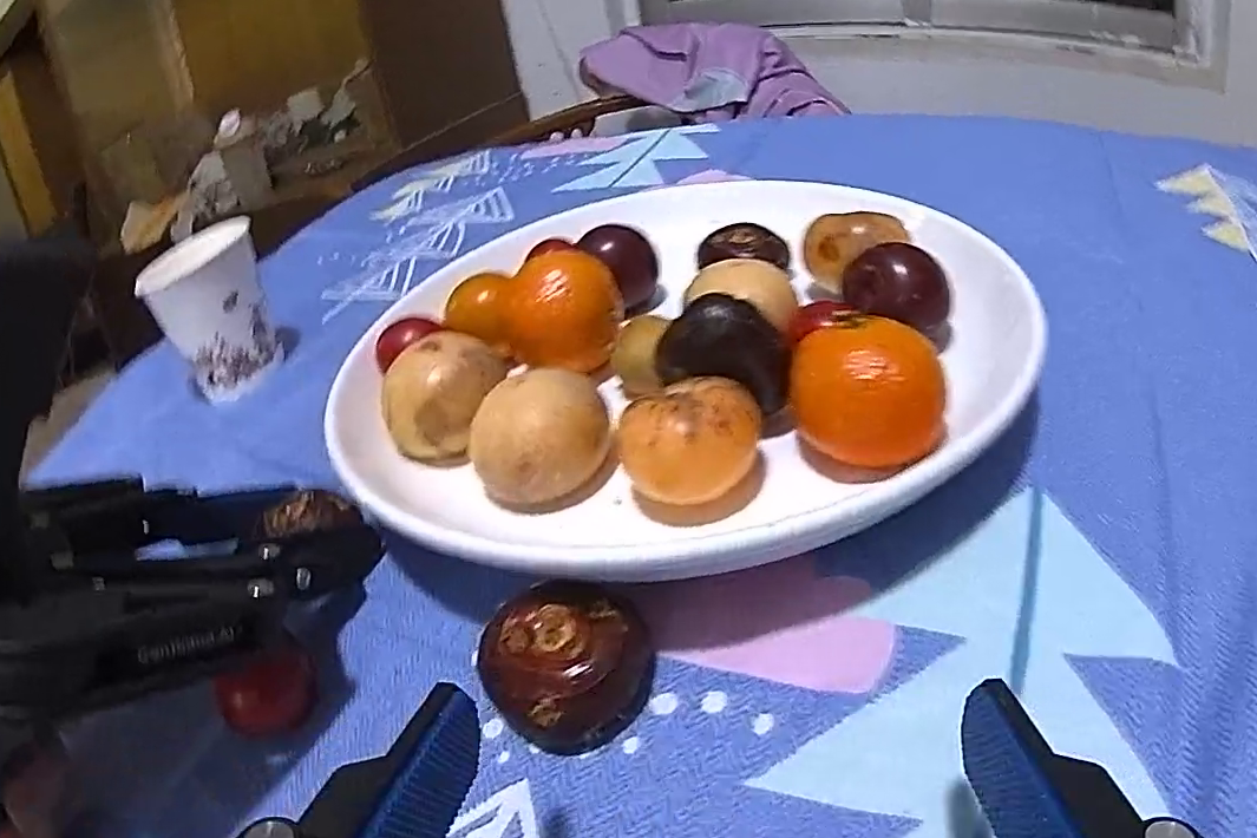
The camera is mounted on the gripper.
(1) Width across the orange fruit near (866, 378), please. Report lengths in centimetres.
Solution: It's about 4.3 cm across.
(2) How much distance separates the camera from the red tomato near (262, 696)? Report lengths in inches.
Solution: Depth: 6.4 in.
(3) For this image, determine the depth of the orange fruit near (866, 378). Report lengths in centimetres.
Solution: It's roughly 18.9 cm from the lens.
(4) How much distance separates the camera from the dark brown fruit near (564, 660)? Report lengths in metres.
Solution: Roughly 0.160 m.
